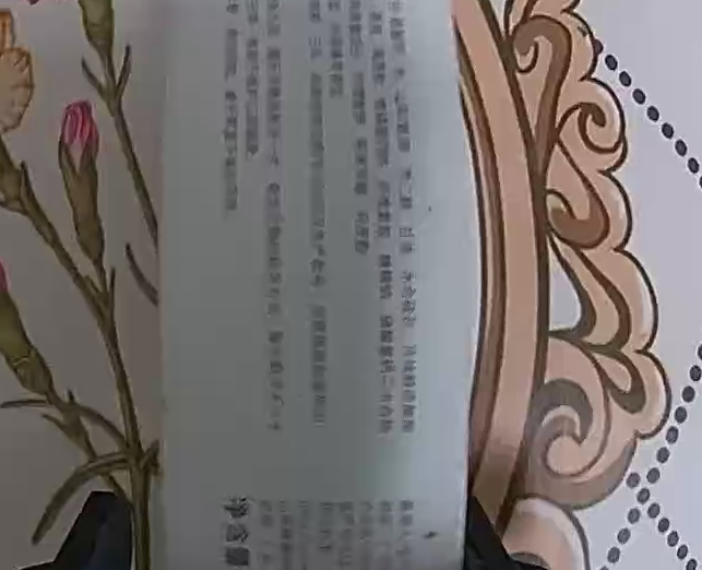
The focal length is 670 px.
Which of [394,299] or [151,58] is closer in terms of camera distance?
[394,299]

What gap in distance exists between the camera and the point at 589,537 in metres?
0.125

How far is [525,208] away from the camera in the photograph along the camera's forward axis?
5.02 inches

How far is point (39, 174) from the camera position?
4.97 inches

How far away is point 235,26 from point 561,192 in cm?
7.0

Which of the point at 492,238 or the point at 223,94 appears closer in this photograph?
the point at 223,94

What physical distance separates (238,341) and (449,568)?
0.049 meters

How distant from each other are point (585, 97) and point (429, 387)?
72 mm

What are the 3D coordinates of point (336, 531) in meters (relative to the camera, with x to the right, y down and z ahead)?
(-0.002, 0.038, 0.100)

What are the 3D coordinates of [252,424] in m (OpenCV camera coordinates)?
(-0.015, 0.021, 0.100)

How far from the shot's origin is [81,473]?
0.122m

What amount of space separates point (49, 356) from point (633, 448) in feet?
0.393

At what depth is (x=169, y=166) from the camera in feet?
0.330

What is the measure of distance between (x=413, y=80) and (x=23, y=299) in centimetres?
8.7

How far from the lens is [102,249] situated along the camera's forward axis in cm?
12.5

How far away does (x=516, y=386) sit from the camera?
0.126 meters

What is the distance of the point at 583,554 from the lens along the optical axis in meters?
0.125

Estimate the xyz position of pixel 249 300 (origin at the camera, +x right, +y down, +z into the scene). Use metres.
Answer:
(-0.015, 0.002, 0.100)

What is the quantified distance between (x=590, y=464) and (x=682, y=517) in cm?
2.6

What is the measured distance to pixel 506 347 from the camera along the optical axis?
0.413ft

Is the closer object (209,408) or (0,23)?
(209,408)
